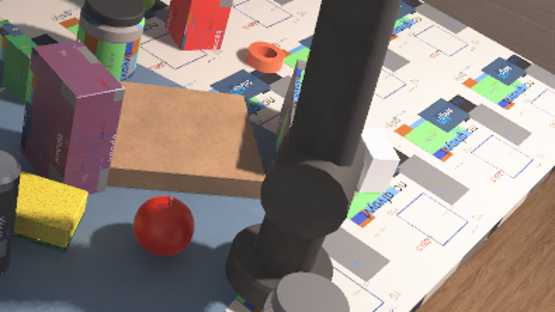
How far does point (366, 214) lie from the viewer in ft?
3.946

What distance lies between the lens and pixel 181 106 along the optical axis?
1.229 meters

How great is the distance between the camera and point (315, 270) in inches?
40.77

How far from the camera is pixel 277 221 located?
3.125 feet

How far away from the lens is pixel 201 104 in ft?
4.080

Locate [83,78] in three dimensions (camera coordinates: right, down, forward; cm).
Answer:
(-20.9, -8.4, 101.0)

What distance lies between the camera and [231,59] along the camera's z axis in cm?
141.6

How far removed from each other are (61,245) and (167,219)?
0.387ft

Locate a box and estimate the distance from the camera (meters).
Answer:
(9, 58), 1.177 meters

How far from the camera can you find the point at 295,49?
1492mm

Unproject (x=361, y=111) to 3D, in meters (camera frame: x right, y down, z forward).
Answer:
(0.080, -0.042, 0.898)

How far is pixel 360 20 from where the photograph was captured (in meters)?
0.832
